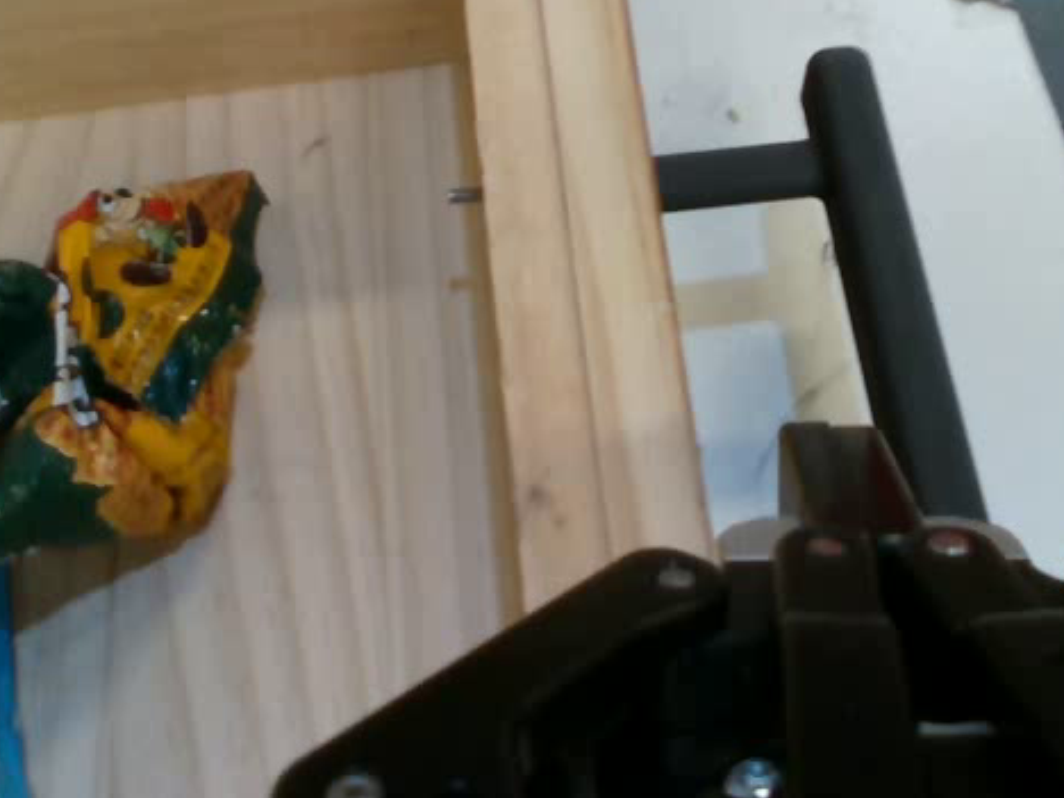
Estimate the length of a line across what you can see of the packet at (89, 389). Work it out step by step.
Physical size ~ 7.4 cm
Edge pixels: (88, 195), (91, 543)
Apparent size = sqrt((91 - 88)**2 + (543 - 195)**2) = 348 px
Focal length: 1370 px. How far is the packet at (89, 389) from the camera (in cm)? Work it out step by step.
Distance from the camera = focal length * physical size / apparent size = 1370 * 7.4 / 348 = 29.1 cm
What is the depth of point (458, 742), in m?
0.11
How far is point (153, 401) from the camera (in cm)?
29.2
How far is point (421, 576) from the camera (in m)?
0.30
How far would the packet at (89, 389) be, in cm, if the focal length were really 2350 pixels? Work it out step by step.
Distance from the camera = focal length * physical size / apparent size = 2350 * 7.4 / 348 = 50.0 cm
